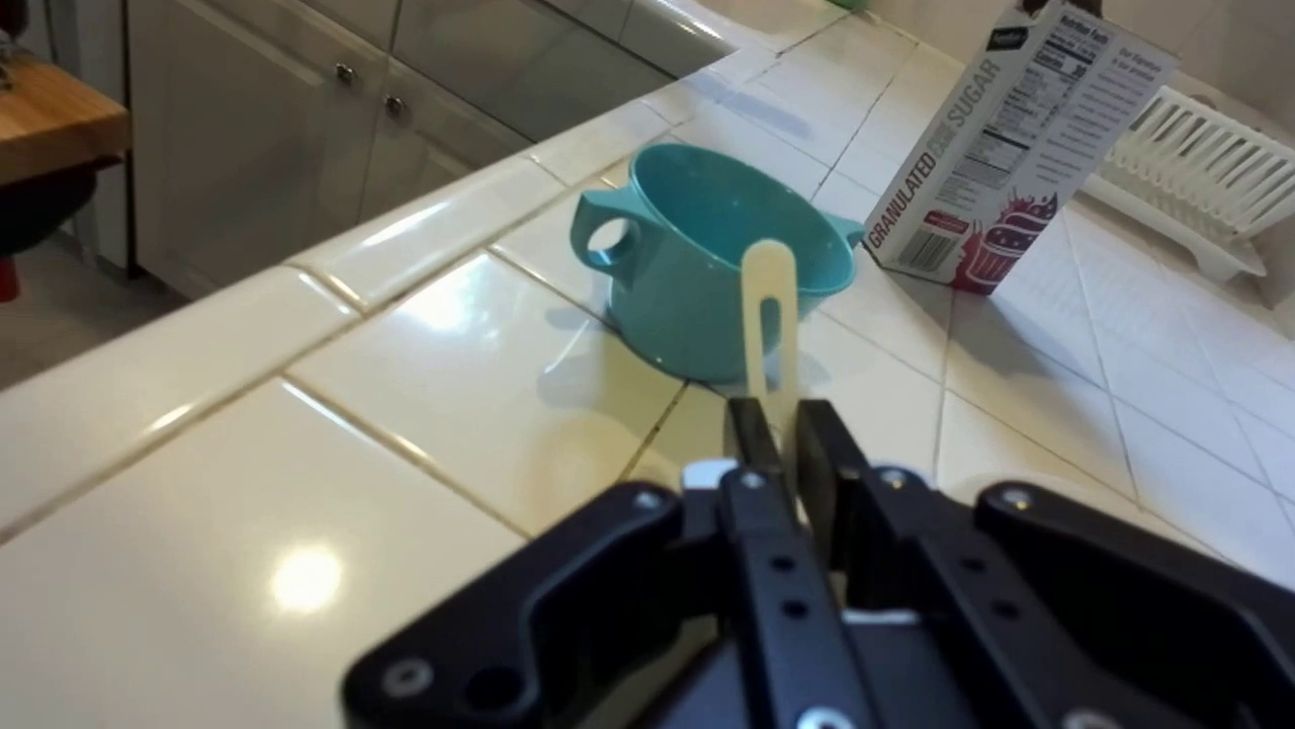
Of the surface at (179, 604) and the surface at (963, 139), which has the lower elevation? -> the surface at (179, 604)
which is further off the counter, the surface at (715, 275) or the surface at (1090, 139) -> the surface at (1090, 139)
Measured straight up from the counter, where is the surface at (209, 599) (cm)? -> about 0.0 cm
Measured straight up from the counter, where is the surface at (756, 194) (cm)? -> about 5.4 cm
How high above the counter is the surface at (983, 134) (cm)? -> about 9.5 cm
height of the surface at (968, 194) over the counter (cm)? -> about 6.1 cm
